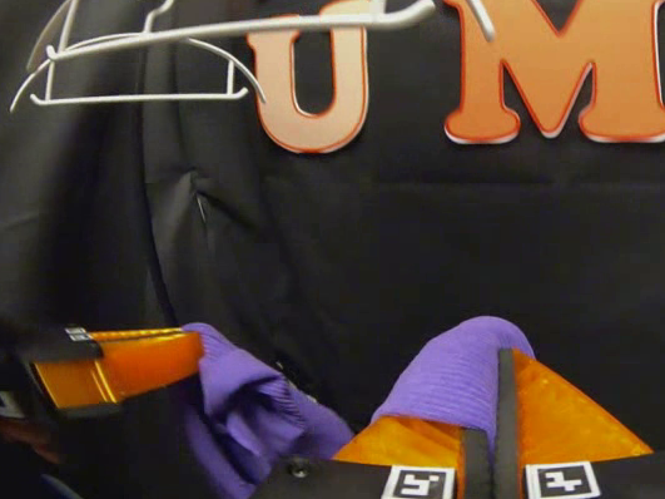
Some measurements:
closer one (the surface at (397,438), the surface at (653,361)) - The surface at (397,438)
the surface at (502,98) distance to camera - 56 cm
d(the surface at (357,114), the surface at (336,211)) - 22 cm
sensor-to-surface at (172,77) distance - 85 cm
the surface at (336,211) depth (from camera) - 81 cm
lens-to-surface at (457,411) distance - 10 cm
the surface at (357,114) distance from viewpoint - 71 cm
